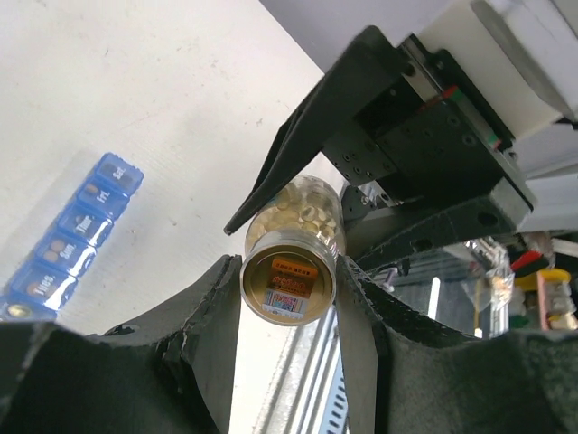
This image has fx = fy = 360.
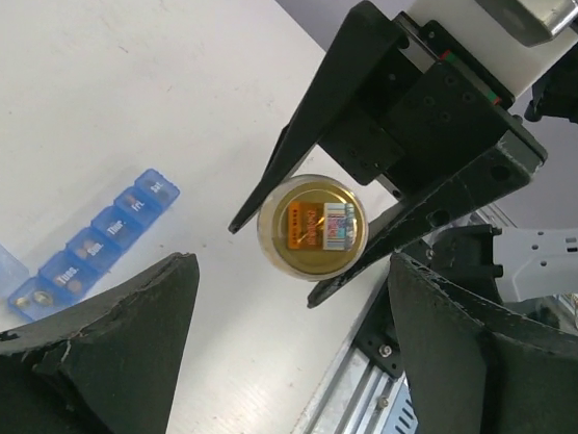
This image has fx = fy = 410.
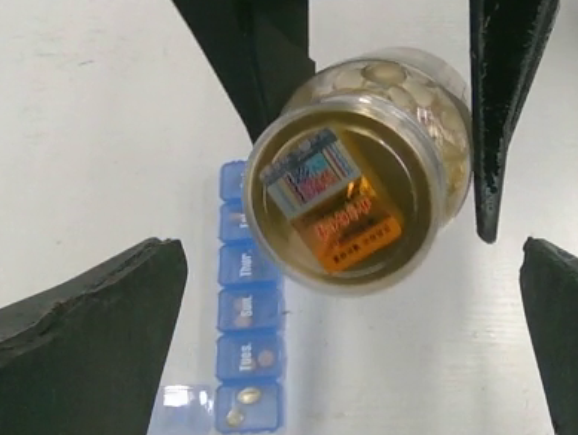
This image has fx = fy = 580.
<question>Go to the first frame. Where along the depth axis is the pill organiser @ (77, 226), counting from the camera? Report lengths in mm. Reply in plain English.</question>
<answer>Maybe 292 millimeters.</answer>
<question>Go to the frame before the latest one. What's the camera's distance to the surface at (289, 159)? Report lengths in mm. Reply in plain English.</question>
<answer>It's 195 millimeters away.</answer>
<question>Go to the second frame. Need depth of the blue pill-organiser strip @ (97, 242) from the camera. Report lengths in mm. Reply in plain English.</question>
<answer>The camera is 350 millimeters from the blue pill-organiser strip @ (97, 242).</answer>
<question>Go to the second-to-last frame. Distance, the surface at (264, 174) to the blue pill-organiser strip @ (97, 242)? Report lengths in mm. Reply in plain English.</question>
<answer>It's about 217 millimeters.</answer>
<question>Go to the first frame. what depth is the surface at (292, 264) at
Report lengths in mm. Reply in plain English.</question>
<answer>The depth is 140 millimeters.</answer>
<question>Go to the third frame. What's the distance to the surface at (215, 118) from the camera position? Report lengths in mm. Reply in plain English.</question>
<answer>I'd estimate 438 millimeters.</answer>
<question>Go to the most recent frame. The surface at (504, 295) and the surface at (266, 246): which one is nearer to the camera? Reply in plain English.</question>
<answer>It's the surface at (266, 246).</answer>
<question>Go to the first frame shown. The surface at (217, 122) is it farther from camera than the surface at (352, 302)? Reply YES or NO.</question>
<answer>YES</answer>
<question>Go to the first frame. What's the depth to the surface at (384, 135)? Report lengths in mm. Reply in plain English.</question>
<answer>Somewhere near 169 millimeters.</answer>
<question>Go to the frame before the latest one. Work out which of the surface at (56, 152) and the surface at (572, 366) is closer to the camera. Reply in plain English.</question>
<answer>Should be the surface at (572, 366).</answer>
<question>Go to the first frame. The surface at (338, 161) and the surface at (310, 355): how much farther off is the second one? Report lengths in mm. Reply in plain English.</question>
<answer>About 225 millimeters further away.</answer>
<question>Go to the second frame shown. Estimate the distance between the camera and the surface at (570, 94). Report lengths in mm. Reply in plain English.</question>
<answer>It's roughly 213 millimeters from the lens.</answer>
